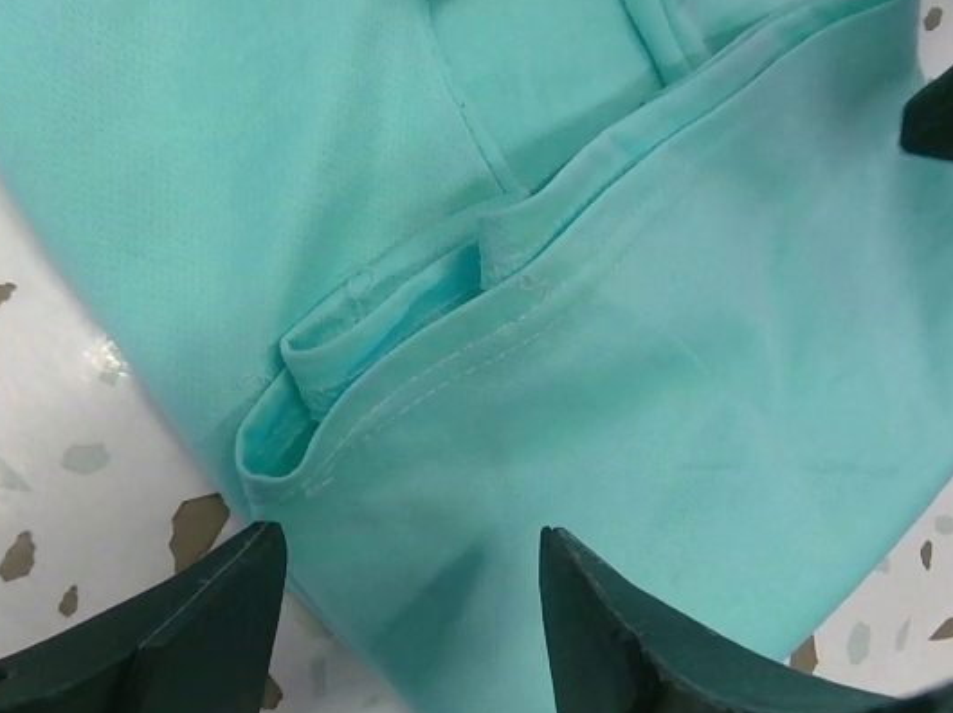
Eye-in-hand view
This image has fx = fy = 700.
[request] The distance from the gripper fingertips to the cloth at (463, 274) is what?
[reply] 6.3 centimetres
